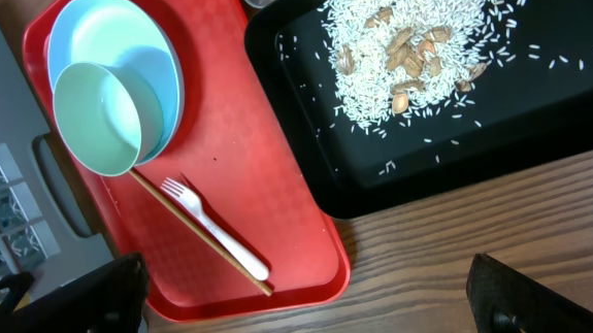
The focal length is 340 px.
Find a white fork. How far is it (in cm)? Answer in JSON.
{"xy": [180, 193], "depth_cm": 38.2}
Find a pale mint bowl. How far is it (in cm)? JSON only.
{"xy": [107, 109], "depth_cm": 38.5}
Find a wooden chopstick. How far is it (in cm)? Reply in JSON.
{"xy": [224, 255], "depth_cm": 38.2}
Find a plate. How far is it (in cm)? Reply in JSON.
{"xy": [107, 34], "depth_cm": 35.9}
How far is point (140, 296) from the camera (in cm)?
9.2
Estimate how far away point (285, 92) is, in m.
0.303
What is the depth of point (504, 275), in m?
0.079
